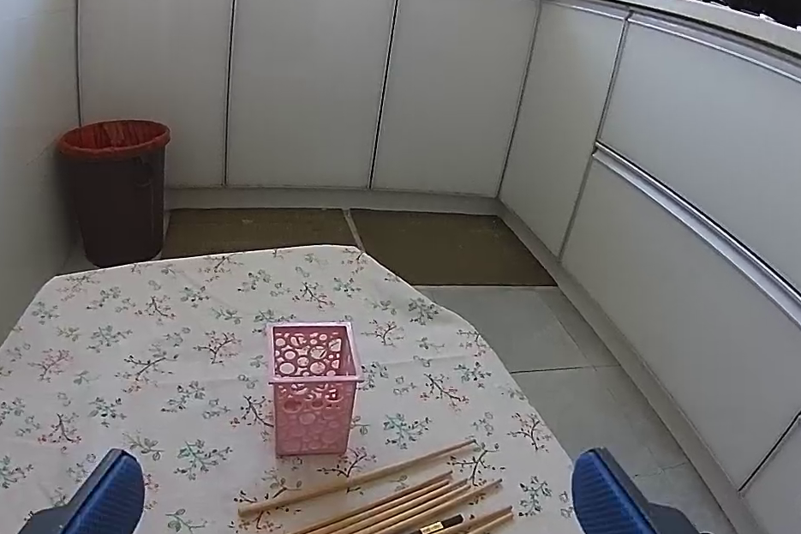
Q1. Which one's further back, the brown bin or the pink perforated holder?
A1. the brown bin

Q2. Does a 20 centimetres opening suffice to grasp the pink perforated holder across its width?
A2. yes

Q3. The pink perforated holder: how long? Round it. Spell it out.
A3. twelve centimetres

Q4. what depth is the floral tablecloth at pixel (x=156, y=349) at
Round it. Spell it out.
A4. fifty-six centimetres

